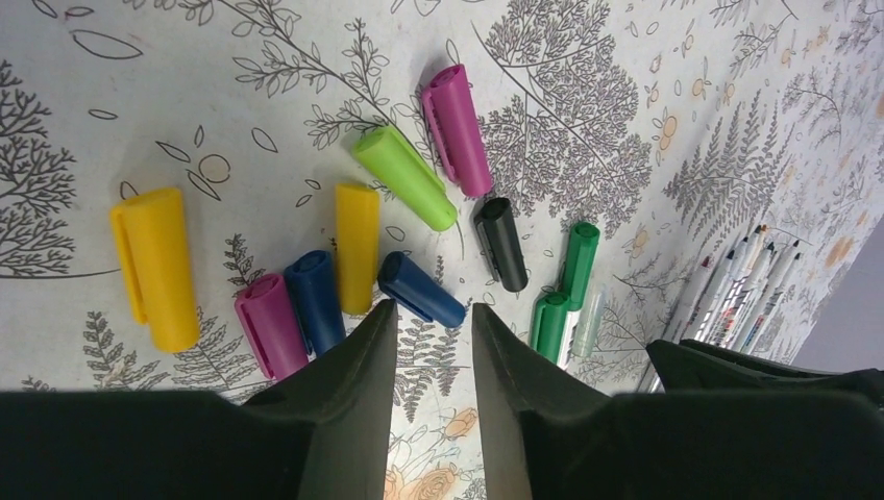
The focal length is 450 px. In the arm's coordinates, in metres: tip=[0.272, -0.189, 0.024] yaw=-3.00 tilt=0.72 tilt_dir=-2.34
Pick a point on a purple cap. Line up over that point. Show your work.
Purple cap: at (262, 304)
Spot straight below the gripper: (424, 300)
Offset right in the image ~ -0.051 m
Offset up in the image ~ 0.016 m
Image right, in the arm's axes = (cos(yaw), sin(yaw)) = (cos(-3.00), sin(-3.00)) = (-0.990, -0.141)
Image up, in the arm's axes = (-sin(yaw), cos(yaw)) = (0.141, -0.990)
Move = offset right * image right + offset up * image up = -0.051 * (-0.990, -0.141) + 0.016 * (0.141, -0.990) = (0.053, -0.009) m
New position = tip + move = (0.272, -0.189) + (0.053, -0.009) = (0.325, -0.198) m
Length of the move = sqrt(0.053**2 + (-0.009)**2) = 0.054 m
Lined up before the move (within 0.02 m)? 0.054 >= 0.02, so no
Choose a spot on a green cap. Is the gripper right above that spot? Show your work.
Green cap: at (385, 153)
Spot straight below the gripper: (424, 300)
Offset right in the image ~ -0.013 m
Offset up in the image ~ 0.053 m
Image right, in the arm's axes = (cos(yaw), sin(yaw)) = (cos(-3.00), sin(-3.00)) = (-0.990, -0.141)
Image up, in the arm's axes = (-sin(yaw), cos(yaw)) = (0.141, -0.990)
Move = offset right * image right + offset up * image up = -0.013 * (-0.990, -0.141) + 0.053 * (0.141, -0.990) = (0.020, -0.051) m
New position = tip + move = (0.272, -0.189) + (0.020, -0.051) = (0.292, -0.240) m
Length of the move = sqrt(0.020**2 + (-0.051)**2) = 0.055 m
Lined up (within 0.02 m)? 0.055 >= 0.02, so no
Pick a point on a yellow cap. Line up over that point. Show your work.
Yellow cap: at (148, 216)
Spot straight below the gripper: (424, 300)
Offset right in the image ~ -0.071 m
Offset up in the image ~ 0.047 m
Image right, in the arm's axes = (cos(yaw), sin(yaw)) = (cos(-3.00), sin(-3.00)) = (-0.990, -0.141)
Image up, in the arm's axes = (-sin(yaw), cos(yaw)) = (0.141, -0.990)
Move = offset right * image right + offset up * image up = -0.071 * (-0.990, -0.141) + 0.047 * (0.141, -0.990) = (0.077, -0.037) m
New position = tip + move = (0.272, -0.189) + (0.077, -0.037) = (0.349, -0.226) m
Length of the move = sqrt(0.077**2 + (-0.037)**2) = 0.085 m
Lined up before the move (within 0.02 m)? 0.085 >= 0.02, so no
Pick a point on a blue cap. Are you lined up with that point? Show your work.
Blue cap: at (407, 283)
Spot straight below the gripper: (424, 300)
Offset right in the image ~ -0.007 m
Offset up in the image ~ 0.009 m
Image right, in the arm's axes = (cos(yaw), sin(yaw)) = (cos(-3.00), sin(-3.00)) = (-0.990, -0.141)
Image up, in the arm's axes = (-sin(yaw), cos(yaw)) = (0.141, -0.990)
Move = offset right * image right + offset up * image up = -0.007 * (-0.990, -0.141) + 0.009 * (0.141, -0.990) = (0.008, -0.008) m
New position = tip + move = (0.272, -0.189) + (0.008, -0.008) = (0.280, -0.197) m
Length of the move = sqrt(0.008**2 + (-0.008)**2) = 0.011 m
Lined up (within 0.02 m)? 0.011 < 0.02, so yes
